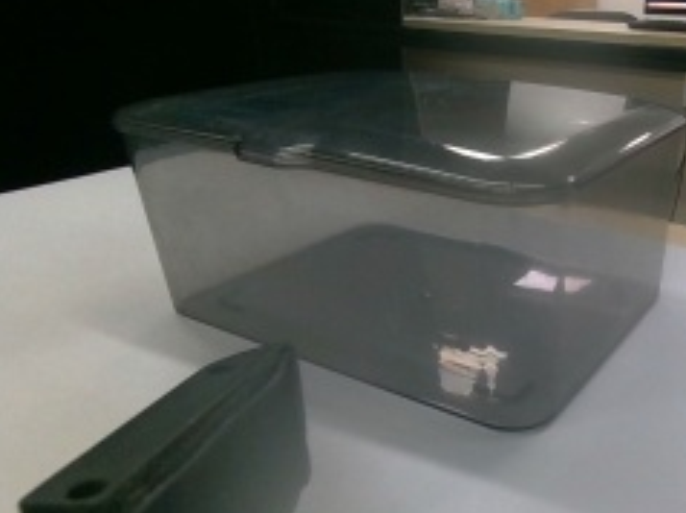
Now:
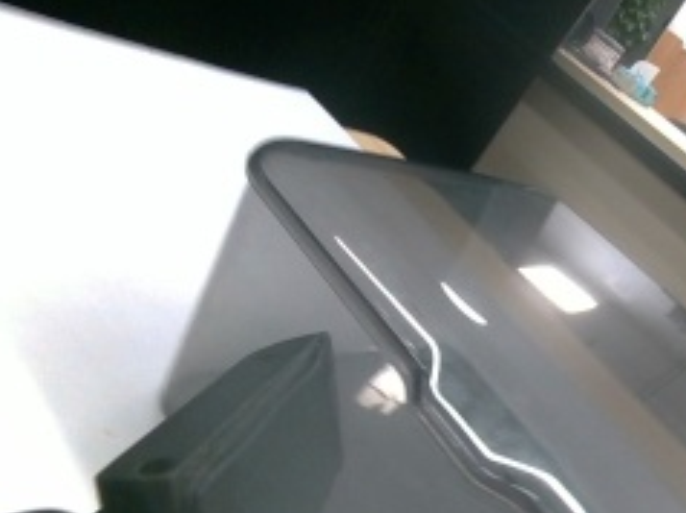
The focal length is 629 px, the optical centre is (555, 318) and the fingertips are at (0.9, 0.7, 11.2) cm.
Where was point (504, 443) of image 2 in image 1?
[289, 140]
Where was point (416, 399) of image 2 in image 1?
[239, 156]
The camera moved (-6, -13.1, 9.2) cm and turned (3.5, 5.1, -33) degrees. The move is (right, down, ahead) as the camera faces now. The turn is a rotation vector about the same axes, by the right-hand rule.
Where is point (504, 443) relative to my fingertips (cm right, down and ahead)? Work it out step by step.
In image 1: (289, 140)
Lens distortion: small
With the camera's turn undone = (289, 140) rotated by (-3.5, -5.1, 33) degrees = (364, 41)
Disparity in y = 41 - 443 = -402 px
Pixels from centre = 41 - 318 = -277 px
Depth = (focal length * move down - pixels from centre * move ahead) / disparity = (629 * (-13.1) - (-277) * 9.2) / (-402) = (-8239.9 - (-2548.4)) / (-402) = -5691.5 / (-402) = 14.2 cm
Right of the camera = (x - centre x) * depth / focal length = (504 - 555) * 14.2 / 629 = -1.2 cm
Down from the camera = (y - centre y) * depth / focal length = (443 - 318) * 14.2 / 629 = 2.8 cm
From the fingertips = (right, down, depth) - fingertips = (-1.2, 2.8, 14.2) - (0.9, 0.7, 11.2) = (-2.1, 2.1, 3.0) cm
Between the fingers? no
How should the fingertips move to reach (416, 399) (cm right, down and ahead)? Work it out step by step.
In image 1: (239, 156)
Lens distortion: small
With the camera's turn undone = (239, 156) rotated by (-3.5, -5.1, 33) degrees = (311, 25)
Disparity in y = 25 - 399 = -374 px
Pixels from centre = 25 - 318 = -293 px
Depth = (focal length * move down - pixels from centre * move ahead) / disparity = (629 * (-13.1) - (-293) * 9.2) / (-374) = (-8239.9 - (-2695.6)) / (-374) = -5544.3 / (-374) = 14.8 cm
Right of the camera = (x - centre x) * depth / focal length = (416 - 555) * 14.8 / 629 = -3.3 cm
Down from the camera = (y - centre y) * depth / focal length = (399 - 318) * 14.8 / 629 = 1.9 cm
From the fingertips = (right, down, depth) - fingertips = (-3.3, 1.9, 14.8) - (0.9, 0.7, 11.2) = (-4.2, 1.2, 3.6) cm
Between the fingers? no
